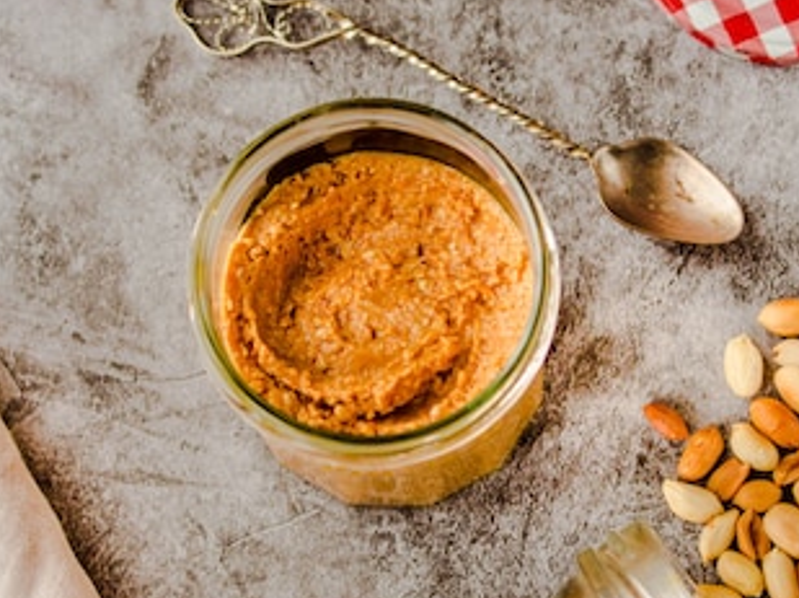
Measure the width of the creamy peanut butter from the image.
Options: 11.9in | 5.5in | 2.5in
2.5in
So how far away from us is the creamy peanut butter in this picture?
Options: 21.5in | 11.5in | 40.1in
21.5in
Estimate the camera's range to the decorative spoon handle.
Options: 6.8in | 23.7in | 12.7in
23.7in
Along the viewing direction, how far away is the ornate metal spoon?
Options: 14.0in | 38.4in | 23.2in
23.2in
